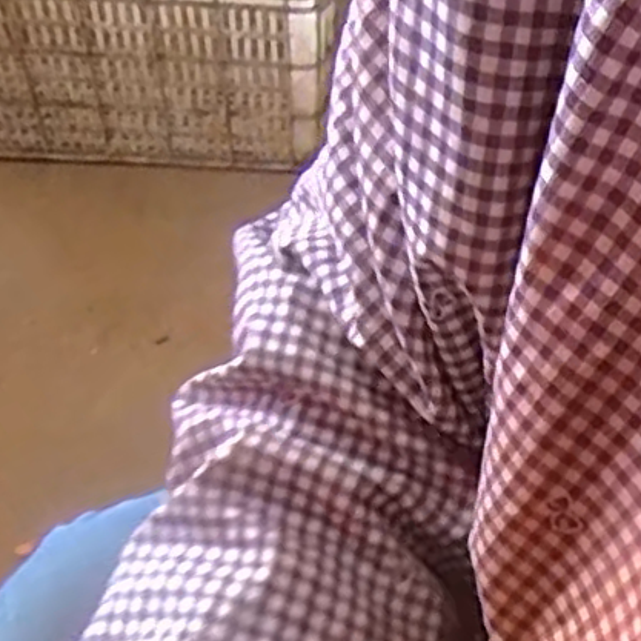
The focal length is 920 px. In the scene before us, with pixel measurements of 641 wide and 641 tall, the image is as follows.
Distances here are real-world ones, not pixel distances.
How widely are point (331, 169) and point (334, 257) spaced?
0.100ft

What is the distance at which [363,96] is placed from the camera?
262 mm

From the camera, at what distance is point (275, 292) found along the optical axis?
1.018 ft

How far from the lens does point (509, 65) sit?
0.646ft

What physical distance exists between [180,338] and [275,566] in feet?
2.68

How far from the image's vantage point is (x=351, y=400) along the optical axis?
291 mm

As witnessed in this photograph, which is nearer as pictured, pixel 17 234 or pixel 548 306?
pixel 548 306

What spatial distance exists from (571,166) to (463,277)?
0.157 ft

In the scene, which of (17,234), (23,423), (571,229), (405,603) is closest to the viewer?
(571,229)

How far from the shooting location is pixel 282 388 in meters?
0.31

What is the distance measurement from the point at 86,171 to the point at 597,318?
1.10m

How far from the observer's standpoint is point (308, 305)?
305 mm

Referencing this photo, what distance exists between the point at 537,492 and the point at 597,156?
87mm

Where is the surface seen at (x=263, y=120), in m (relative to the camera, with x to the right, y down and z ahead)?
(-0.069, -0.255, 1.220)

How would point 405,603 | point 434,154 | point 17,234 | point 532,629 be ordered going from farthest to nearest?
point 17,234 > point 405,603 > point 532,629 > point 434,154

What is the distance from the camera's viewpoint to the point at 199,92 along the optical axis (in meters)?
1.18

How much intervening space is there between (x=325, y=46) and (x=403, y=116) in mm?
937

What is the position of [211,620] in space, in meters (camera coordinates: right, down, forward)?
(-0.030, 0.084, 0.258)

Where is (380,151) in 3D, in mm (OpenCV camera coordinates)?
(17, -47, 258)

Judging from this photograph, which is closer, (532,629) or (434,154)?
(434,154)

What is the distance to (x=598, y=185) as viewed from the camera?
191mm

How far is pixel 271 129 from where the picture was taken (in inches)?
48.18

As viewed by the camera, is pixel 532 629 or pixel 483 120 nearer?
pixel 483 120
